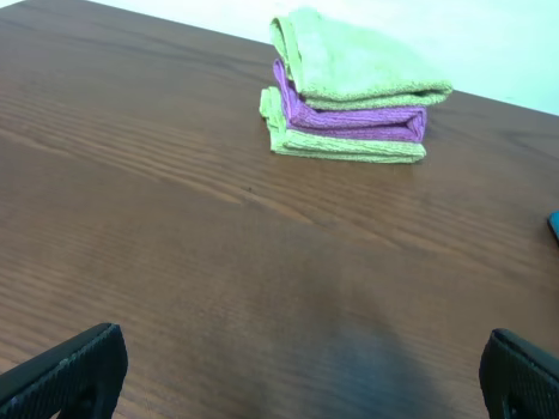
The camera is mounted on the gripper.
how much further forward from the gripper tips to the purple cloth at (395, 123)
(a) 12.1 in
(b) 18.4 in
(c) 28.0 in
a
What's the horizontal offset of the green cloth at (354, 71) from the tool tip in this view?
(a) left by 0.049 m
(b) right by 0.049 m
b
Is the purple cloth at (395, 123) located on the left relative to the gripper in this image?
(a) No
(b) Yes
a
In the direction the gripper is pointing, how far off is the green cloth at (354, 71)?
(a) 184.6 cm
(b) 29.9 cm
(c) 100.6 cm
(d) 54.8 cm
b
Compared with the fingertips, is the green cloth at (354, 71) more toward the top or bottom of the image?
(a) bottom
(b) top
b
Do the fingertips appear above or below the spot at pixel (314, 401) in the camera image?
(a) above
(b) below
a
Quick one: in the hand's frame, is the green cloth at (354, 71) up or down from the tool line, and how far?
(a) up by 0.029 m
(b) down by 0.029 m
a
